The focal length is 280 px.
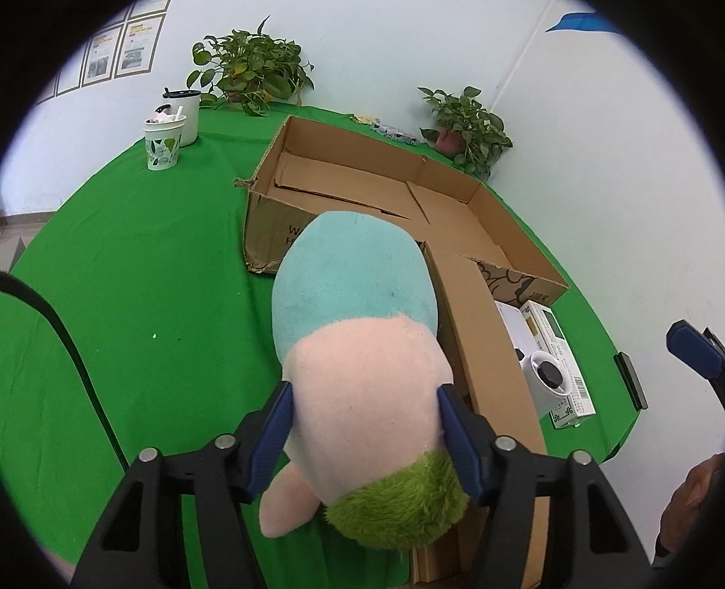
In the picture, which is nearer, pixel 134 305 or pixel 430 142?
pixel 134 305

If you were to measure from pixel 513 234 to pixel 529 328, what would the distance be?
0.753 ft

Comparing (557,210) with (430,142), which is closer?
(557,210)

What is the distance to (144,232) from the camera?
22.7cm

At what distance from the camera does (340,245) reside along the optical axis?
0.130 metres

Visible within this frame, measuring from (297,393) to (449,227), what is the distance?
1.511 ft

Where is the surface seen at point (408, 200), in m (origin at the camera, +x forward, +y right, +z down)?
(0.501, 0.084, -0.214)

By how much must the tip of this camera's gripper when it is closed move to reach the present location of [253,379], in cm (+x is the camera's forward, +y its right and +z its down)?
(5.0, -7.7, 1.3)

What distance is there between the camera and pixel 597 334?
526 millimetres

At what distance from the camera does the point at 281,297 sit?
0.130m

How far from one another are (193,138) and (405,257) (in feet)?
1.819

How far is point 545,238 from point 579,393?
29.31 inches

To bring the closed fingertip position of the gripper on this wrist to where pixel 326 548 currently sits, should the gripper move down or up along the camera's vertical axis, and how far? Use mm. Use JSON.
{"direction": "down", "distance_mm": 104}

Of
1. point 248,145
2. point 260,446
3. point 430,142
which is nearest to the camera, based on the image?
point 260,446

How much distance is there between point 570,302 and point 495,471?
2.272ft

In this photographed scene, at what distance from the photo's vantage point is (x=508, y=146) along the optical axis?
0.902 meters

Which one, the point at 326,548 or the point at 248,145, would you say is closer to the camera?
the point at 326,548

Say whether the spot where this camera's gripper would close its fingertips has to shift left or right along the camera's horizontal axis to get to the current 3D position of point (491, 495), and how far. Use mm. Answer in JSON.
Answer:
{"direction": "right", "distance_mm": 35}

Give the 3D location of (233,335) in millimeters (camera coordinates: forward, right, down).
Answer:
(198, -101, 19)

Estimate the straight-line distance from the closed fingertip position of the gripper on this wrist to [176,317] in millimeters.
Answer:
164

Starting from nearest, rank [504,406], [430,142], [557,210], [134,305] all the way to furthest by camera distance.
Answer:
[504,406]
[134,305]
[557,210]
[430,142]

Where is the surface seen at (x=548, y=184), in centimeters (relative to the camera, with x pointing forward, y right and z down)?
(75.7, 65.6, -45.4)

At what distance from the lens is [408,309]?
12.4cm

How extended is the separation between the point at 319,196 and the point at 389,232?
0.985ft

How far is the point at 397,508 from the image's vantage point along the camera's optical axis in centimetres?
8.1

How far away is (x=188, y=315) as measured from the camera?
0.635ft

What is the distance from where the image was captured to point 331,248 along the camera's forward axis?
0.425 ft
